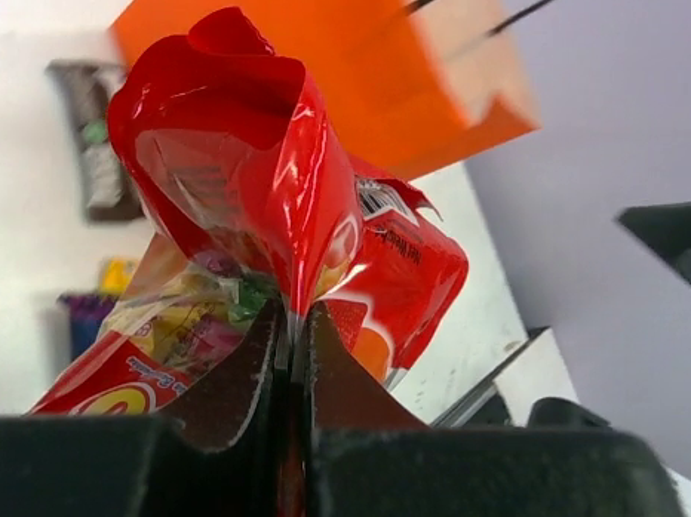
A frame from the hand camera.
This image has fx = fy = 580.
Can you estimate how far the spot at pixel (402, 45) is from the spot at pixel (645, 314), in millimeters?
They're about 655 millimeters apart.

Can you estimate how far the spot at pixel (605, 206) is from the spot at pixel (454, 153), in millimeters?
They're about 534 millimeters apart.

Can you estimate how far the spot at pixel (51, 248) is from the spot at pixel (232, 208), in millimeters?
They're about 330 millimeters apart.

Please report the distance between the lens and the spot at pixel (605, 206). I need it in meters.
I'd estimate 0.798 meters.

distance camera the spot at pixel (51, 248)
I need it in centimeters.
It's 39.7 centimeters away.

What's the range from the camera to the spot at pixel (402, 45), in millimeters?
Around 307 millimeters.

